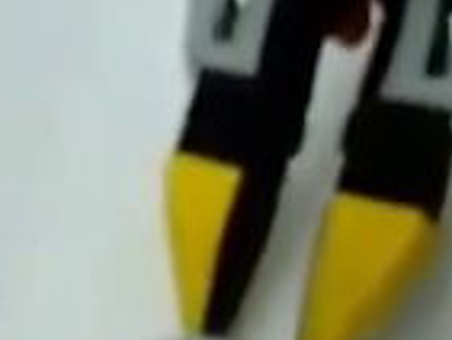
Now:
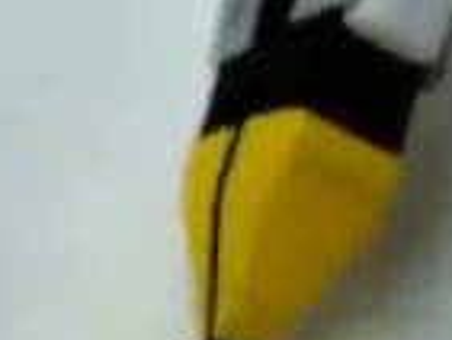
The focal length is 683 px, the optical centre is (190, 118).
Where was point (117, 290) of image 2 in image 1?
[120, 265]
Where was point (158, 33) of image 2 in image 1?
[162, 26]
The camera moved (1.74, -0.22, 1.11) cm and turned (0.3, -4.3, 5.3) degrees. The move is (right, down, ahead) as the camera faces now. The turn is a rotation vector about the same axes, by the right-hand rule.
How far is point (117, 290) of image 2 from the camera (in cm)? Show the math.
Same point in image 1: (120, 265)
Lens distortion: too large to triangulate
Depth ≈ 17.2 cm
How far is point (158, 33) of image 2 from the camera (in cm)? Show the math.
Same point in image 1: (162, 26)
Lens distortion: small
Corrected for the turn = (162, 26) rotated by (-0.3, 4.3, -5.3) degrees = (205, 30)
Parallax in x = 205 - 158 = 47 px
Pixels from centre = 205 - 190 = 15 px
Depth = (focal length · move right - pixels from centre · move ahead) / parallax = (683 · 1.74 - 15 · 1.11) / 47 = (1188.42 - 16.65) / 47 = 1171.77 / 47 = 24.9 cm
